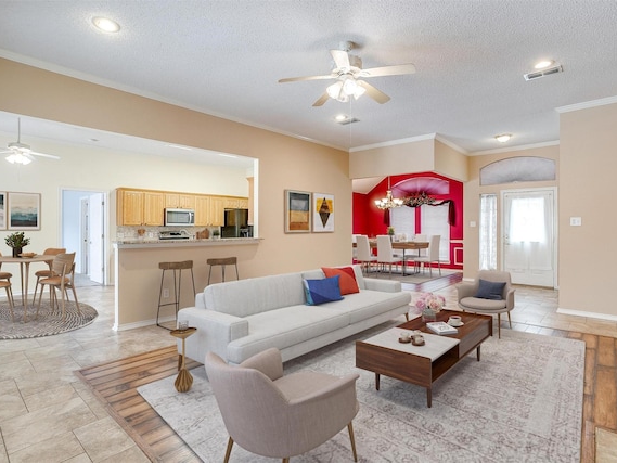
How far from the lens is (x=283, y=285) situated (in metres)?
3.91

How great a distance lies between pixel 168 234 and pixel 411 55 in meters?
6.61

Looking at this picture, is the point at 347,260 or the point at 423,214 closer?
the point at 347,260

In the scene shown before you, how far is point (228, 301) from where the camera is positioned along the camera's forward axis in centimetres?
332

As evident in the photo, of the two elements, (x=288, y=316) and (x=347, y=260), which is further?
(x=347, y=260)

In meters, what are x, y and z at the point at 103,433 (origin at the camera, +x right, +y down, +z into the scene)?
(-1.28, 1.26, 2.15)

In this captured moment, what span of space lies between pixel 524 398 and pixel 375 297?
1876 mm

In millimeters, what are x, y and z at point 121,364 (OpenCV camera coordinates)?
(-1738, 1241, 3212)

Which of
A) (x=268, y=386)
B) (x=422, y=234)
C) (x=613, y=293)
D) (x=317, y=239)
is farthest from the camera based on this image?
(x=422, y=234)

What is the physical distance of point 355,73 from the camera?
10.2 feet

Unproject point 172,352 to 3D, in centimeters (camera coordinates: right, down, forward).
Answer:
(-138, 124, 353)

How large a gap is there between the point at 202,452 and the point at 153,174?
7.25 metres

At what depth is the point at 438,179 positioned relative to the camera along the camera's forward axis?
1078cm

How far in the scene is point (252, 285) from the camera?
11.9 ft

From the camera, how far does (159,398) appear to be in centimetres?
257

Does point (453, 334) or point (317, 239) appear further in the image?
point (317, 239)

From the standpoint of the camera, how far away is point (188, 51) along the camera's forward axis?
334cm

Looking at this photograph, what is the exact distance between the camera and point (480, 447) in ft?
6.72

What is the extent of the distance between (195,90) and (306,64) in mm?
1506

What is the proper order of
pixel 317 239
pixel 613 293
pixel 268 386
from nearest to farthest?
pixel 268 386 < pixel 613 293 < pixel 317 239

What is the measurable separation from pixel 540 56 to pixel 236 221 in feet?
14.8

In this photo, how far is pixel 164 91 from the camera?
4293 mm

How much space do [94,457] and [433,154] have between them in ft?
20.4
